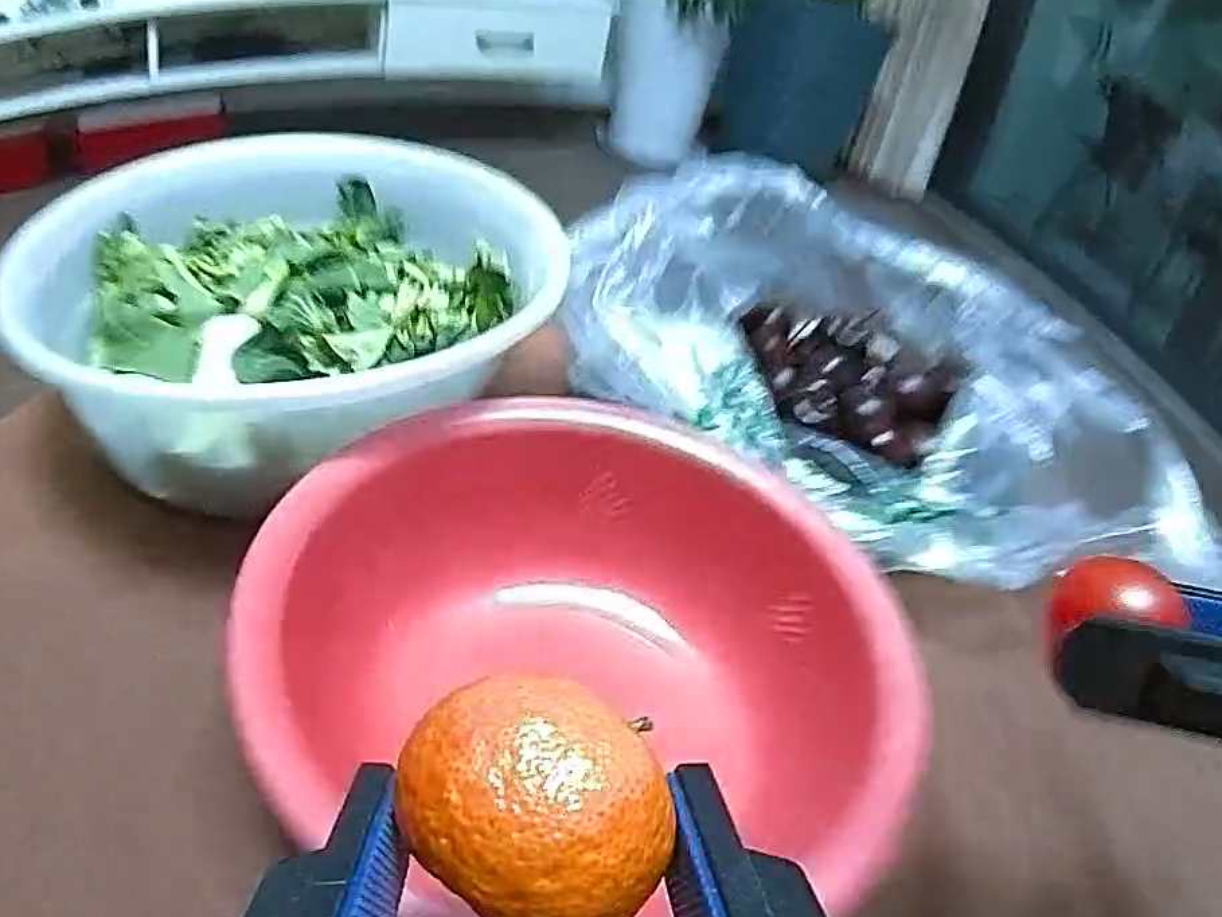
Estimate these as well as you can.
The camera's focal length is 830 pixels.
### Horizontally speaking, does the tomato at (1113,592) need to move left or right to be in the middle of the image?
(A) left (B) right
(A)

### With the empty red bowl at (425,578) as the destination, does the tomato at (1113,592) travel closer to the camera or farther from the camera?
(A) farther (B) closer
(A)

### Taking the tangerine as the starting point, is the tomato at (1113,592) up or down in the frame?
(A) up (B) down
(A)

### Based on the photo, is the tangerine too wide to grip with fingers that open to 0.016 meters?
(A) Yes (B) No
(A)

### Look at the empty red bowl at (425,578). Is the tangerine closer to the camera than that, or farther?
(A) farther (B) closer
(B)

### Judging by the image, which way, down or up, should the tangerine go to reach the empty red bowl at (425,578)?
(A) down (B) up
(B)

